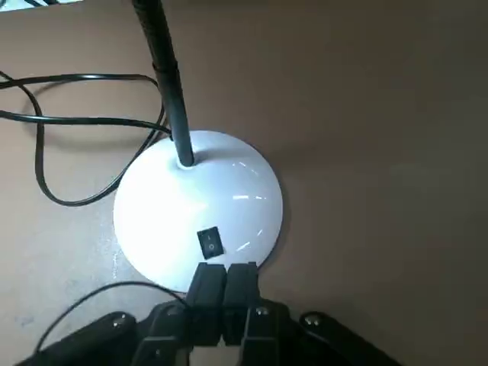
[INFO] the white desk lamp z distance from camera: 0.239m
